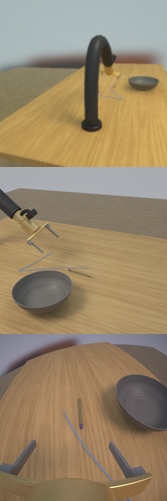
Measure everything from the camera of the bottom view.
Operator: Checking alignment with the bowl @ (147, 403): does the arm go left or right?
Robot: Right.
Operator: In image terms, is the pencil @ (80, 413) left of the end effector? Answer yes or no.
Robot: No.
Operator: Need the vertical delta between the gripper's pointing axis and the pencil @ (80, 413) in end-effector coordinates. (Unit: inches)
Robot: 0.4in up.
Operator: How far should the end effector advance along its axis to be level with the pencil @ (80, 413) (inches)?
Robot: 5.9in.
